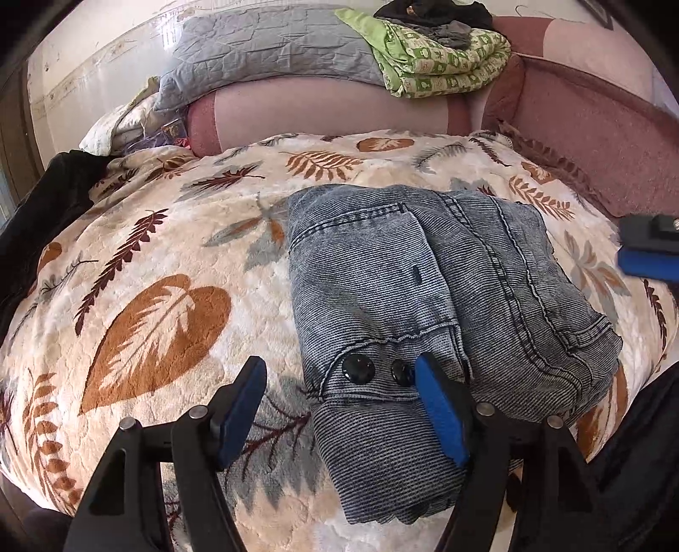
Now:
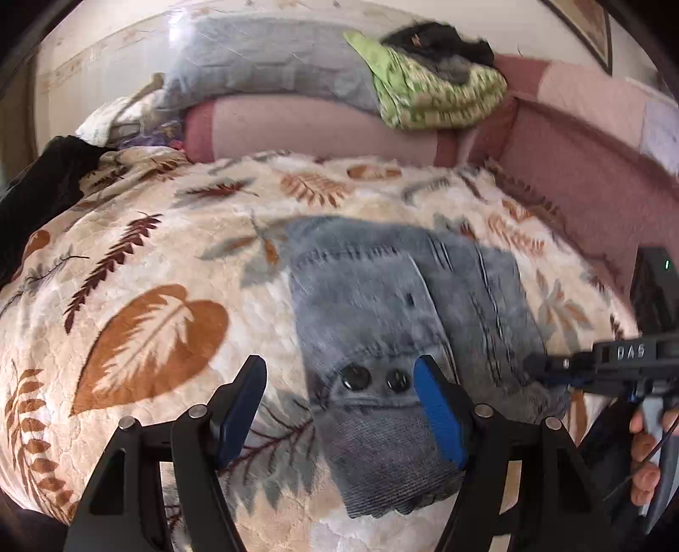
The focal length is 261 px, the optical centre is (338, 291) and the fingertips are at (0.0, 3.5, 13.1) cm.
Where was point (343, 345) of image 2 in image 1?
[342, 330]
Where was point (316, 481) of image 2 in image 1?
[321, 478]
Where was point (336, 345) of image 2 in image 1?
[335, 331]
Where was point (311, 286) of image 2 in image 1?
[306, 264]
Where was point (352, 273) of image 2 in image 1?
[351, 247]
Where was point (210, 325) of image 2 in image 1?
[212, 311]
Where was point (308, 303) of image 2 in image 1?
[304, 283]
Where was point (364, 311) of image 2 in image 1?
[365, 291]
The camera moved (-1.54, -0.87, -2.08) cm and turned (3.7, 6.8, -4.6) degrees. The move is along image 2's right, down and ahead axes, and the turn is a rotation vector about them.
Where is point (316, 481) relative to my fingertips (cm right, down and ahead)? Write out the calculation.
Match in image 1: (321, 478)
Lens distortion: significant, but it mostly cancels in the depth
Without the rotation = (321, 478) rotated by (-3.7, -6.8, 4.6) degrees = (271, 505)
Shift in x = 271 - 316 = -45 px
Pixels from centre = 271 - 338 = -67 px
Depth = (focal length * move right - pixels from centre * move ahead) / shift = (261 * (-1.54) - (-67) * (-2.08)) / (-45) = (-401.94 - 139.36) / (-45) = -541.3 / (-45) = 12.0 cm
Right of the camera ≈ -1.3 cm
Down from the camera ≈ 10.8 cm
Offset = (right, down, depth) - fingertips = (-1.3, 10.8, 12.0) - (0.0, 3.5, 13.1) = (-1.3, 7.3, -1.1) cm
Between the fingers? no
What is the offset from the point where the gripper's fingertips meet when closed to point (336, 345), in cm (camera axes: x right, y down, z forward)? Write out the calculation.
Match in image 1: (335, 331)
Lens distortion: small
Without the rotation = (335, 331) rotated by (-3.7, -6.8, 4.6) degrees = (300, 347)
Shift in x = 300 - 336 = -36 px
Pixels from centre = 300 - 338 = -38 px
Depth = (focal length * move right - pixels from centre * move ahead) / shift = (261 * (-1.54) - (-38) * (-2.08)) / (-36) = (-401.94 - 79.04) / (-36) = -480.98 / (-36) = 13.4 cm
Right of the camera = (x - centre x) * depth / focal length = (336 - 338) * 13.4 / 261 = -0.1 cm
Down from the camera = (y - centre y) * depth / focal length = (345 - 291) * 13.4 / 261 = 2.8 cm
Offset = (right, down, depth) - fingertips = (-0.1, 2.8, 13.4) - (0.0, 3.5, 13.1) = (-0.1, -0.7, 0.3) cm
Between the fingers? maybe
